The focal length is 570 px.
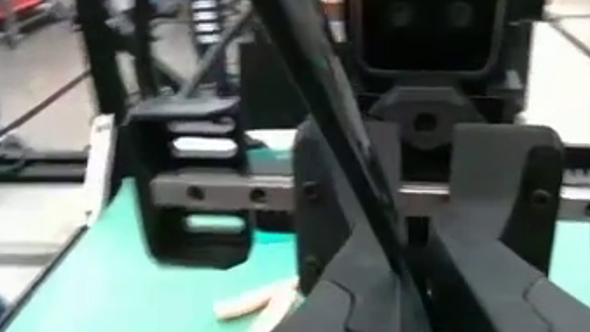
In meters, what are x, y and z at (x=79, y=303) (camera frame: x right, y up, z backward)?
(-0.221, -0.141, -0.614)

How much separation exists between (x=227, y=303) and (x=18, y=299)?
0.720ft

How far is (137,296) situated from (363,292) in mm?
586

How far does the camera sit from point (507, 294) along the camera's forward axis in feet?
0.224

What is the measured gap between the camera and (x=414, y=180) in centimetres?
16.7

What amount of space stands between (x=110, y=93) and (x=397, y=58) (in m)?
0.681

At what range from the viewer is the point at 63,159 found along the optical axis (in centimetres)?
88.0

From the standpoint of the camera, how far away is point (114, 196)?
810mm

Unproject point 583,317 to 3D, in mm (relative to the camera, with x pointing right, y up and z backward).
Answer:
(33, -17, -62)

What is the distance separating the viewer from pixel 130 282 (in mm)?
639

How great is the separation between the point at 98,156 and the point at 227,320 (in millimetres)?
337

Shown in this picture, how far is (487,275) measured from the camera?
74 millimetres

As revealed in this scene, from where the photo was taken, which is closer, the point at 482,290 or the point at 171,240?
the point at 482,290

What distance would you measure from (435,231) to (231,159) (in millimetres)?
101

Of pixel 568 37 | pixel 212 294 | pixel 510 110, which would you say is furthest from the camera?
pixel 568 37

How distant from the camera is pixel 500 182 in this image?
0.457 ft

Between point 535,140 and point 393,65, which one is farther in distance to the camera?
point 393,65

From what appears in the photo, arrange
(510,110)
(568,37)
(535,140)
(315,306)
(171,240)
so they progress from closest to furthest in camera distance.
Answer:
(315,306)
(535,140)
(510,110)
(171,240)
(568,37)

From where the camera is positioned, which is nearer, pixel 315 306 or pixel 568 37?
pixel 315 306

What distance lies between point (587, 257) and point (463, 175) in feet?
1.794

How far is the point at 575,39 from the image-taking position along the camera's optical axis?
4161 mm

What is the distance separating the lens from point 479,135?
0.142 m

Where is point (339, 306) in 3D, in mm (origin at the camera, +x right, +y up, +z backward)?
(5, -17, -67)
